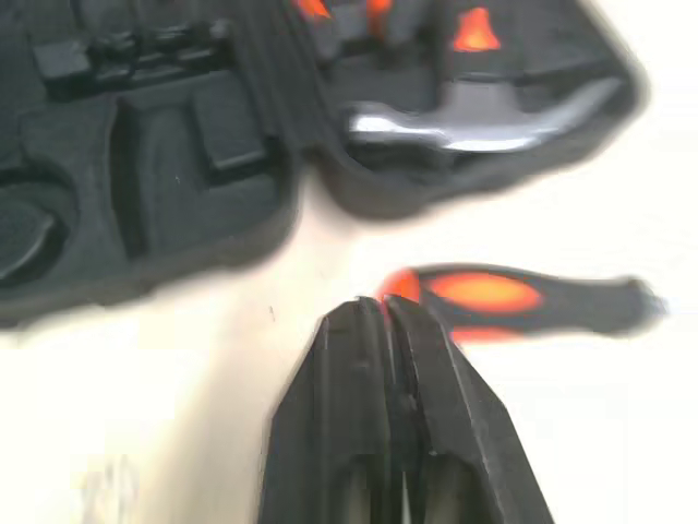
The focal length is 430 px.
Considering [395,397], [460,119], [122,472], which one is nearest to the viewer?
[395,397]

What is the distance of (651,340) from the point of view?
5.85 inches

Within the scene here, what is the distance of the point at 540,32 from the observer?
179 mm

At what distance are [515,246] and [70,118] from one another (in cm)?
17.4

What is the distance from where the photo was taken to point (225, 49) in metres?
0.172

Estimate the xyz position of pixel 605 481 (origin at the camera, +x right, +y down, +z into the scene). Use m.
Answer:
(0.078, 0.068, 0.129)

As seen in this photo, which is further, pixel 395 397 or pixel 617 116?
pixel 617 116

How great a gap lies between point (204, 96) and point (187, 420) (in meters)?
0.119

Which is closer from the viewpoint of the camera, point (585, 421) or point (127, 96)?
point (585, 421)

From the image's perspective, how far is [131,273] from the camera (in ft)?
0.450

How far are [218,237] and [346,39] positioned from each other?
101 millimetres

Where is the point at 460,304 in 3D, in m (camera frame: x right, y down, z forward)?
(0.036, 0.014, 0.138)

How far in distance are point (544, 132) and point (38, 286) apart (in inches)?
7.13

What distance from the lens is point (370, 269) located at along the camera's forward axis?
0.154 metres

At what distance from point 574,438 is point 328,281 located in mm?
95

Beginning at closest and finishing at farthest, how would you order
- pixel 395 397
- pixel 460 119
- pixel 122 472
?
pixel 395 397, pixel 122 472, pixel 460 119

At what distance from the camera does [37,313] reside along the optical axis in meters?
0.138

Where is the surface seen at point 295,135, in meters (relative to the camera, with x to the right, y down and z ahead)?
(-0.020, -0.045, 0.152)

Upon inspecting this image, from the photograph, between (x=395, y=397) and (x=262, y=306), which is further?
(x=262, y=306)

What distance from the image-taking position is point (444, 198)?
161mm

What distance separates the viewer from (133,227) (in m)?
0.144

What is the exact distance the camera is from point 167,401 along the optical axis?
13.6 cm

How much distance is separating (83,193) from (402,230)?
0.111 meters
